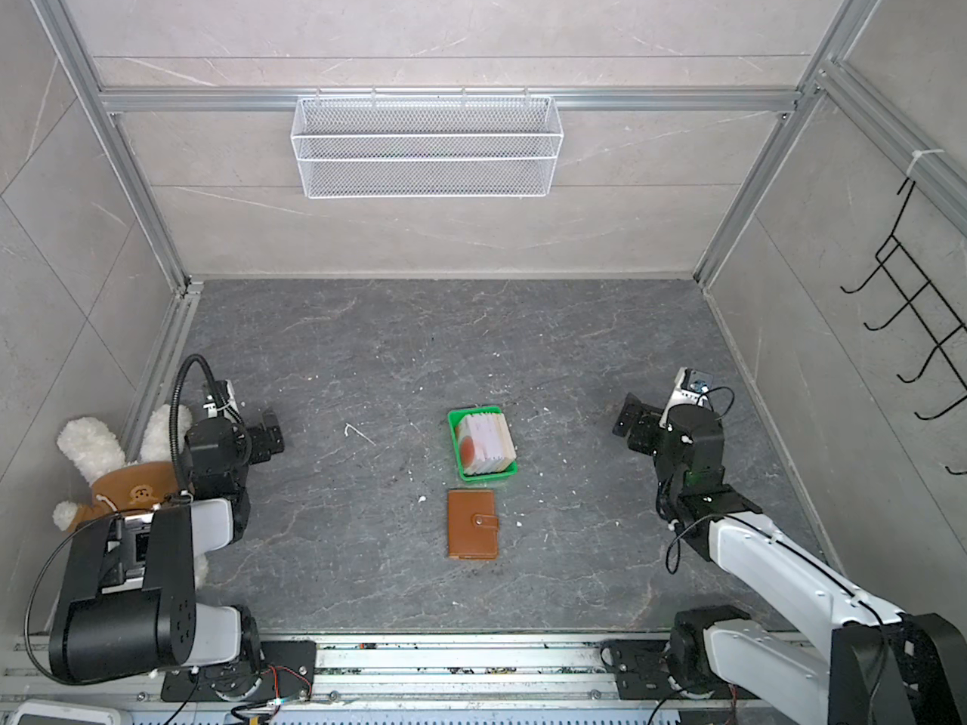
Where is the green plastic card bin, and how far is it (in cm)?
(454, 416), 96.8 cm
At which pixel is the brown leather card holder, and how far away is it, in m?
(472, 522), 0.864 m
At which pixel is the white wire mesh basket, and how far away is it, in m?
(333, 157), 0.955 m
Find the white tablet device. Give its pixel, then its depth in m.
(42, 723), 0.665 m
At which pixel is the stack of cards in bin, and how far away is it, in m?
(485, 440), 0.922 m
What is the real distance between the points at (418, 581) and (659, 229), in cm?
85.4
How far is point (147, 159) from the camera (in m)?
1.043
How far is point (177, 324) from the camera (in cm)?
119.3
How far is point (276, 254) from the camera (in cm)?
122.0
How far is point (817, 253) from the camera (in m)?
0.943
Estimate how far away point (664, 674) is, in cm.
74.4
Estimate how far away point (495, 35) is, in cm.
86.8
